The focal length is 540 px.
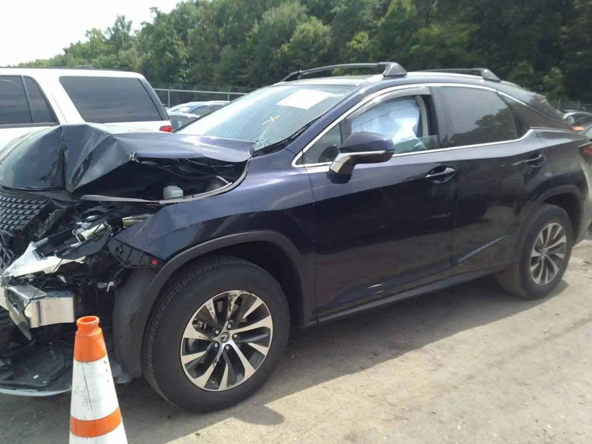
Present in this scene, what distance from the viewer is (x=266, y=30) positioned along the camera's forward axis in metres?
61.5

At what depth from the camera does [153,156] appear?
2.72 m

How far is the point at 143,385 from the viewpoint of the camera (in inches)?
128

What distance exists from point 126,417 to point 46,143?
1639 mm

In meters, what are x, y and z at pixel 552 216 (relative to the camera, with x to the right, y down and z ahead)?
(2.12, -0.05, 4.47)

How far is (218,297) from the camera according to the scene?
282cm

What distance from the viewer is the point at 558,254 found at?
4687 millimetres

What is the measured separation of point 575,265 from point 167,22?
8204 centimetres

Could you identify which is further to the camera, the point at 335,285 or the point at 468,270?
the point at 468,270

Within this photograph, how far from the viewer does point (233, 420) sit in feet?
9.51

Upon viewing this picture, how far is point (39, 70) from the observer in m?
6.50

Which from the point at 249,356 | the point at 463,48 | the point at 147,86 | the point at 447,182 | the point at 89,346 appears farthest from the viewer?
the point at 463,48

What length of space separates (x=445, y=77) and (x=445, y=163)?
0.74 meters

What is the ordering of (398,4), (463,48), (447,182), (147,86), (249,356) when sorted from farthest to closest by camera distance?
(398,4) → (463,48) → (147,86) → (447,182) → (249,356)

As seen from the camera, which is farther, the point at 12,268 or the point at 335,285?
the point at 335,285

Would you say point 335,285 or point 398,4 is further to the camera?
point 398,4

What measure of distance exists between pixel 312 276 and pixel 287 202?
0.48 m

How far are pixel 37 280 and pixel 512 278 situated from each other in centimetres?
360

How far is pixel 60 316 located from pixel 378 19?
6129 centimetres

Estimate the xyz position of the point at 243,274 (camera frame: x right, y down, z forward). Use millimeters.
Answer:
(-283, 286, 2879)

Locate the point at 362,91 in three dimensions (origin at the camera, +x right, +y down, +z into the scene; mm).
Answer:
(437, -852, 3537)

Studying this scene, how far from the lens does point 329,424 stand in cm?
288

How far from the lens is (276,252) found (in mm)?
3099
